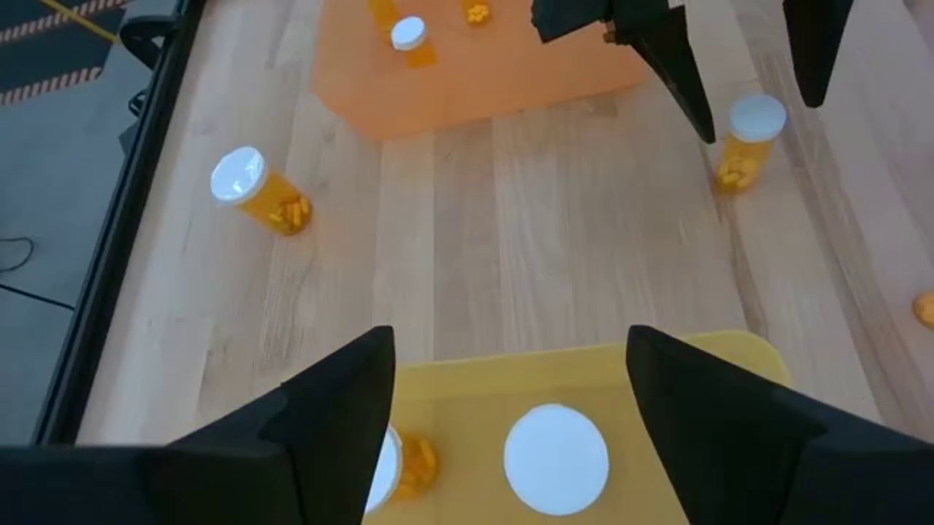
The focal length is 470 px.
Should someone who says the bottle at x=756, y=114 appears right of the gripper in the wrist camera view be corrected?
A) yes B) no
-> B
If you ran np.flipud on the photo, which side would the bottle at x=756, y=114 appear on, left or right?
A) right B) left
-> A
